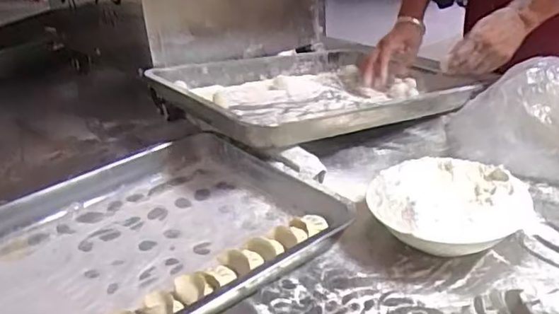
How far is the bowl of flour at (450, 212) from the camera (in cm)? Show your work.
Endpoints: (365, 203), (534, 212)
Actual size ≈ 19.1 cm
Size in pixels = √((534 - 365)² + (212 - 203)²) = 169 px
Focal length ≈ 560 px
Depth = focal length · actual size / size in pixels = 560 · 19.1 / 169 = 63.3 cm
